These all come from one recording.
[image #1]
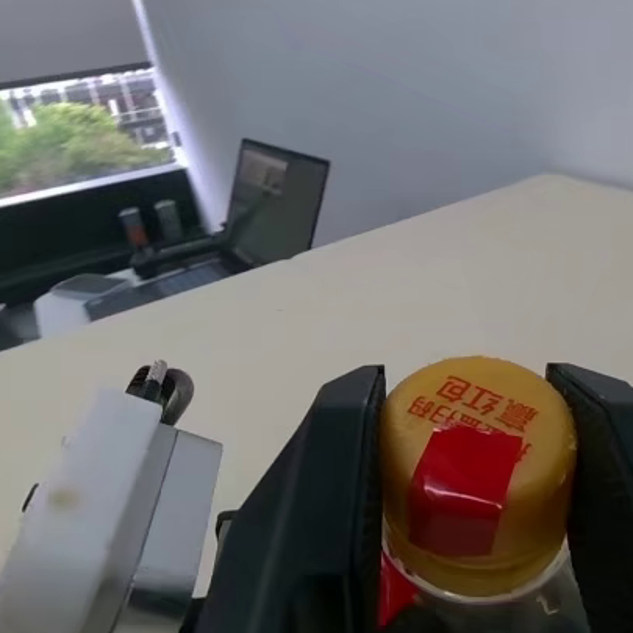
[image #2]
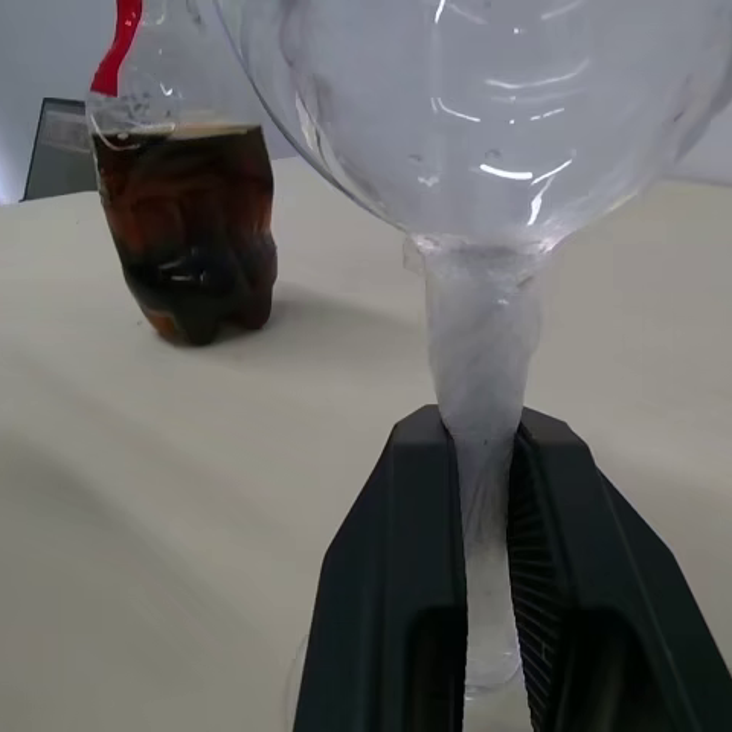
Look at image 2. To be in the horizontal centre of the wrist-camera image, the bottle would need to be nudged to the right.
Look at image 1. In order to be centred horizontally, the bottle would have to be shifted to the left.
